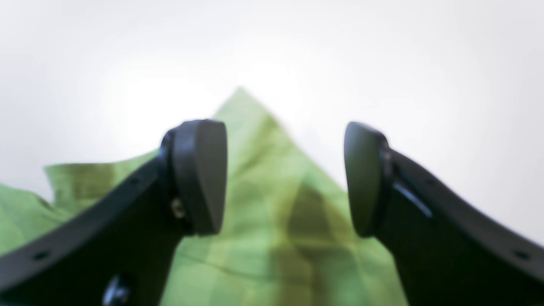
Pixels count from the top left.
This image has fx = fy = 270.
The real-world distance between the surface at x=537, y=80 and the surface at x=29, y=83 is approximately 33 centimetres.
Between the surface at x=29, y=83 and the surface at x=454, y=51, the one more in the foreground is the surface at x=454, y=51.
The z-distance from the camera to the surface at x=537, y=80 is 15 centimetres.
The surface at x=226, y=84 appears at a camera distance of 18 centimetres.
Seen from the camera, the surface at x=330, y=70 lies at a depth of 17 centimetres.
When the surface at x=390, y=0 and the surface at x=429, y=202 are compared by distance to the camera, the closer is the surface at x=429, y=202.
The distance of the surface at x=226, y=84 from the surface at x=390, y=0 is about 12 centimetres.
